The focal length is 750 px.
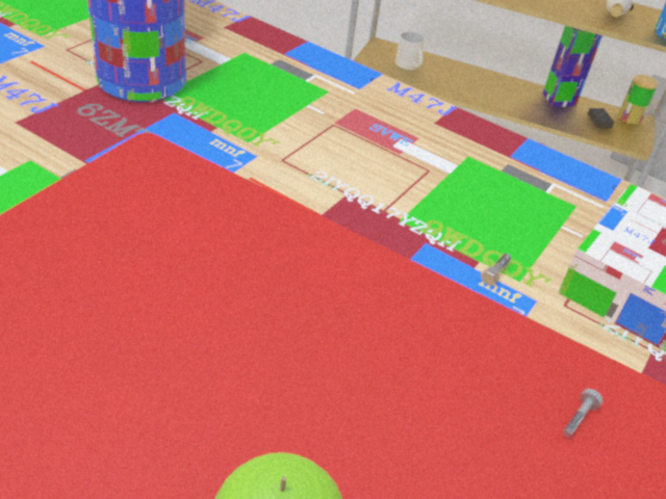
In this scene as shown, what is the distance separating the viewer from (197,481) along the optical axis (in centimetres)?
43.7

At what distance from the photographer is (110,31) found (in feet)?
2.213

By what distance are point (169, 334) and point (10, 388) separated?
0.102m

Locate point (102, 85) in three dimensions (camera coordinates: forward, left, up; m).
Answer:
(0.722, 0.218, 0.155)

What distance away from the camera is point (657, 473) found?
1.552 feet

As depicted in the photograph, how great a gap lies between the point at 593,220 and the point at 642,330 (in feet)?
0.459

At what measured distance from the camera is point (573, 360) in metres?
0.538

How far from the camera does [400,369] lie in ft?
1.688

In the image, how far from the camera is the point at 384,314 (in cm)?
55.2

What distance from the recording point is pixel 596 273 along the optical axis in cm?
55.8

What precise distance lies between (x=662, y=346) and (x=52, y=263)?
1.490 feet

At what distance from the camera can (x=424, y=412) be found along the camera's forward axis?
0.490 meters

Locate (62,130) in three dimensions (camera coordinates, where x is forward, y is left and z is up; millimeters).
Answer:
(678, 240, 106)

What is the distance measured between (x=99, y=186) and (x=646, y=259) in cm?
43.7

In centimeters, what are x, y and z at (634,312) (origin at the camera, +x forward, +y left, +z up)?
(55.4, -22.6, -4.7)

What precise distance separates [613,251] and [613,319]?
54mm

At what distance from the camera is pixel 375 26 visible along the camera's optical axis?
2.211 metres
